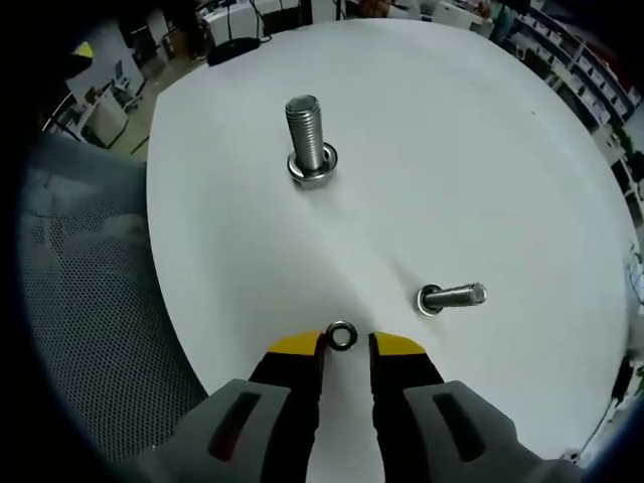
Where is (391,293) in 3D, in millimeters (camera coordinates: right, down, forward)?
(36, 34, 133)

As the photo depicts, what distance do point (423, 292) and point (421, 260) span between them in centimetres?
2.6

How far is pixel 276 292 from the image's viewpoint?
5.28 inches

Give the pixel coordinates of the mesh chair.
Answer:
(92, 302)

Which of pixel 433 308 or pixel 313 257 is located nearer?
pixel 433 308

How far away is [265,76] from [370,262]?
28.1 cm

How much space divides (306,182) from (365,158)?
0.185 feet

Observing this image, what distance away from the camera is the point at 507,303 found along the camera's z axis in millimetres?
127

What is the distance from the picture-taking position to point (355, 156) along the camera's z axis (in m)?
0.166

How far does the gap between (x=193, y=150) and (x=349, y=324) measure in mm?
227

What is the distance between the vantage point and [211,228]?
0.487 ft

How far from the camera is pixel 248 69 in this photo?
0.232 m

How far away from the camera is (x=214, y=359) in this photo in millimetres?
118

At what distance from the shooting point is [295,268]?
0.456ft

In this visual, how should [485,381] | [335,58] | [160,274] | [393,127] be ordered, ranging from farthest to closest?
[335,58]
[393,127]
[160,274]
[485,381]

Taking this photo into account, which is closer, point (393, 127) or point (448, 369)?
point (448, 369)

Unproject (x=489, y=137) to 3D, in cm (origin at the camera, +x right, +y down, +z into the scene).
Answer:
(18.1, -12.3, 18.2)

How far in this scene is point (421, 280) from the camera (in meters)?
0.135
